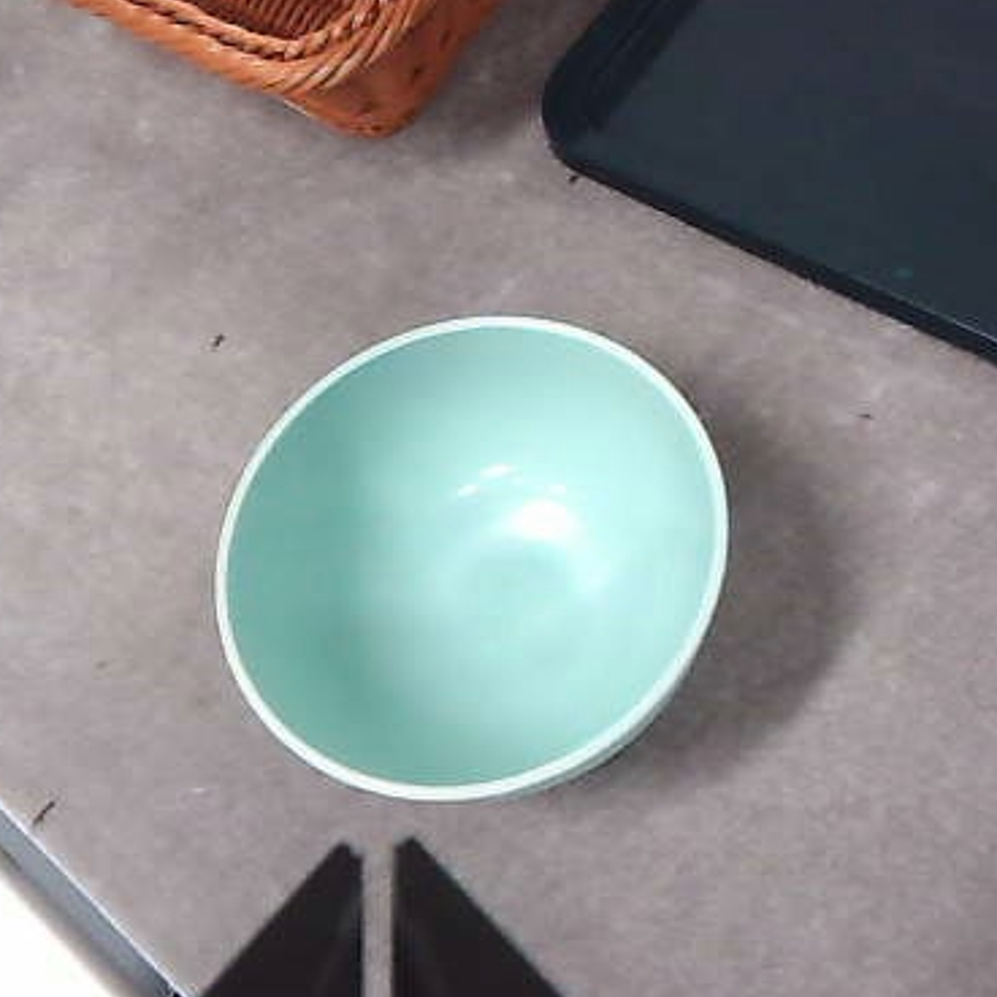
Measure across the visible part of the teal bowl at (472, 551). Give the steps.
Physical size ≈ 12.3 cm
Edges: (218, 559), (724, 559)
Apparent size = 724 - 218 = 506 px
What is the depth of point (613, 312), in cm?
35.2
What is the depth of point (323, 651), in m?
0.32
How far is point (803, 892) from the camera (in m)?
0.28
